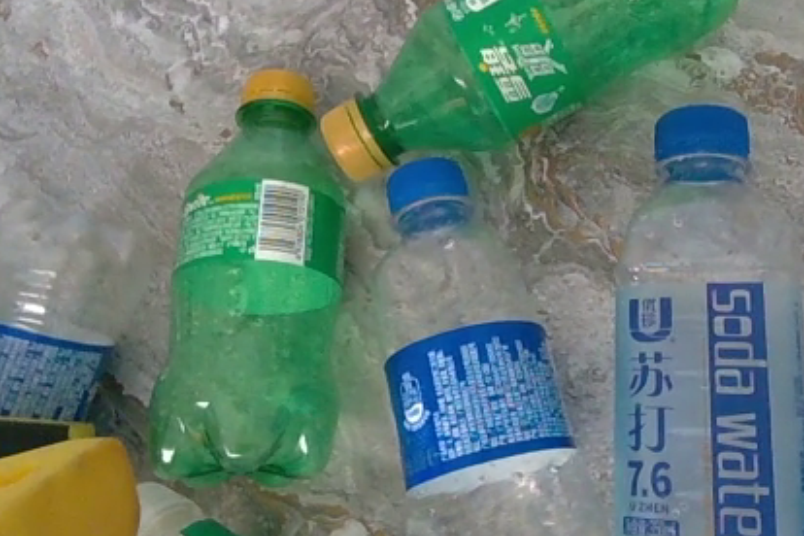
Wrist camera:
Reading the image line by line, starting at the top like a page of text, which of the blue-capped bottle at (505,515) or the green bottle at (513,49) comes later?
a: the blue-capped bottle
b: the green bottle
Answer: a
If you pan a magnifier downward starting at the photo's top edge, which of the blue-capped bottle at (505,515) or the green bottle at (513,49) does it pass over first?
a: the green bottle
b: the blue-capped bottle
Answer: a
